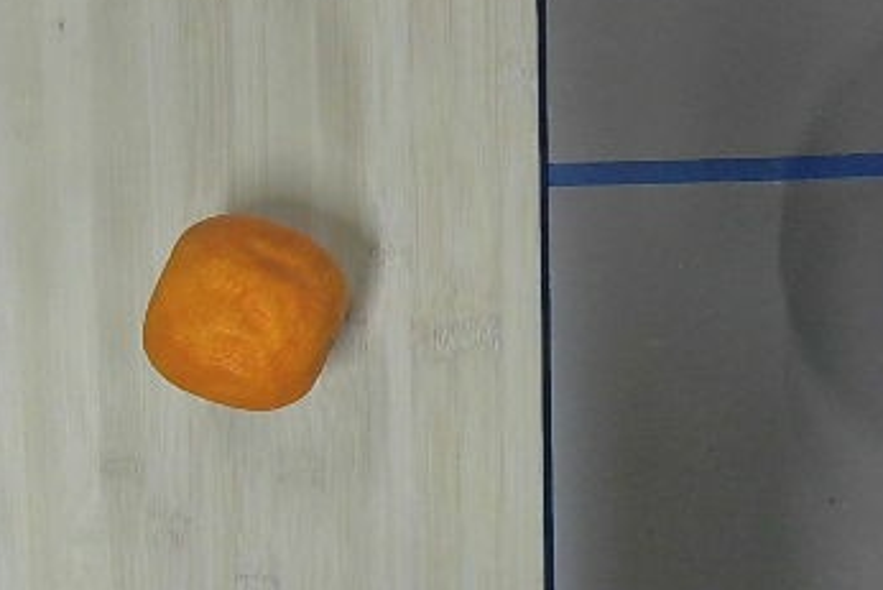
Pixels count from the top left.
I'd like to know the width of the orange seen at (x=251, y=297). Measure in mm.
About 68 mm across.
